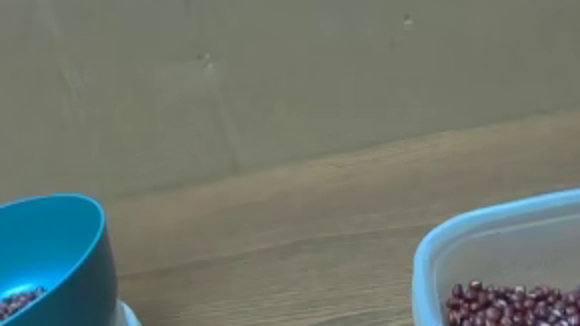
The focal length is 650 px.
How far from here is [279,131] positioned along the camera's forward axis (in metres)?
0.639

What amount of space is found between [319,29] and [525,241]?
0.319 metres

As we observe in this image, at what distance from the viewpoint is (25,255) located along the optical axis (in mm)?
452

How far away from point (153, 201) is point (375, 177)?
9.10 inches

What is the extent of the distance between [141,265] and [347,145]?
8.92 inches

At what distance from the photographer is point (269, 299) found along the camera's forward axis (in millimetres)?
450

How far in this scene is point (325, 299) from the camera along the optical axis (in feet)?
1.419

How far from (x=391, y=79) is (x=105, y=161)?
11.97 inches

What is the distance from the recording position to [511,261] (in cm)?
33.9

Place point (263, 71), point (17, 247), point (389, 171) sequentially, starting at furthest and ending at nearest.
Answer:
point (263, 71) > point (389, 171) > point (17, 247)

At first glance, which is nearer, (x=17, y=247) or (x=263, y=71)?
(x=17, y=247)

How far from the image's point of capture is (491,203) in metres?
0.481

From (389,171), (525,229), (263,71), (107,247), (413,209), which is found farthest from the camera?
(263,71)

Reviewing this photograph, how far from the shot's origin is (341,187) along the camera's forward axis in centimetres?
57.2

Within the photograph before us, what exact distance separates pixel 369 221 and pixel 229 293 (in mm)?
122

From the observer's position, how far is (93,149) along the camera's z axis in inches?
26.50

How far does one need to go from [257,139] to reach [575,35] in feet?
1.007

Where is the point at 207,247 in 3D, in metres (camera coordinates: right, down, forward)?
(-0.068, 0.070, 0.539)

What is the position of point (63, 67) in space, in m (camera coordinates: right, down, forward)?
(-0.221, -0.094, 0.640)

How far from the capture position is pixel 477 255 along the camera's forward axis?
1.102 feet

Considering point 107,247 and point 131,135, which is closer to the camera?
point 107,247

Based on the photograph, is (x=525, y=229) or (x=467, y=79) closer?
(x=525, y=229)

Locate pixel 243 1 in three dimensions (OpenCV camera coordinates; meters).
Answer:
(-0.042, -0.147, 0.591)
